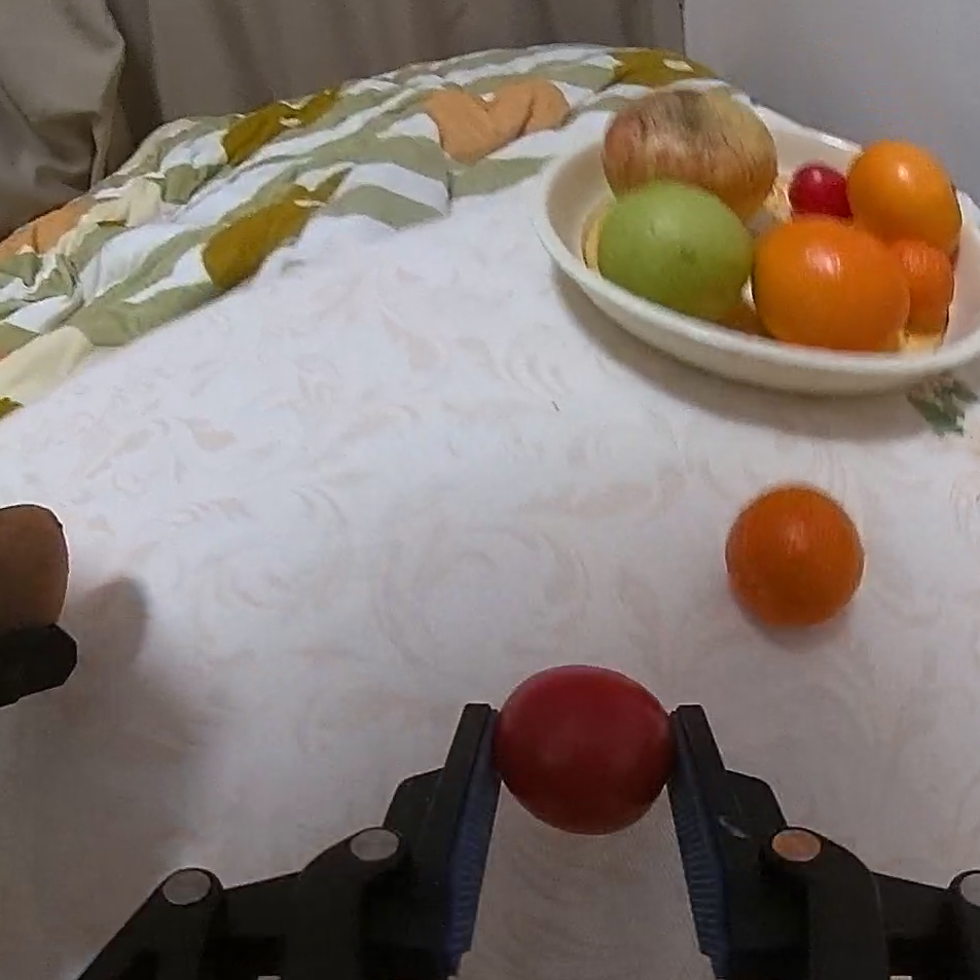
[request] If the loose orange @ (x=796, y=557) stays put, which way does the small red fruit @ (x=583, y=751) go to reach it, right or left?
[A] left
[B] right
[reply] B
[request] Using the loose orange @ (x=796, y=557) as the anchor, which vertical direction in the image is the cream bowl @ (x=784, y=360)? Pick up or down.
[A] up
[B] down
[reply] A
[request] From the small red fruit @ (x=583, y=751), is the cream bowl @ (x=784, y=360) down or up in the frame?
[A] up
[B] down
[reply] A
[request] The small red fruit @ (x=583, y=751) stays where it is. Does the cream bowl @ (x=784, y=360) need to be moved left or right to reach it?
[A] right
[B] left
[reply] B
[request] Does the small red fruit @ (x=583, y=751) measure less than 5 centimeters in width?
[A] No
[B] Yes
[reply] B
[request] With respect to the camera, is the small red fruit @ (x=583, y=751) moved farther or closer when it's brought to the cream bowl @ (x=784, y=360)?
[A] farther
[B] closer
[reply] A
[request] Is the small red fruit @ (x=583, y=751) supposed to come closer to the camera or go farther from the camera to get to the loose orange @ (x=796, y=557)?
[A] closer
[B] farther
[reply] B
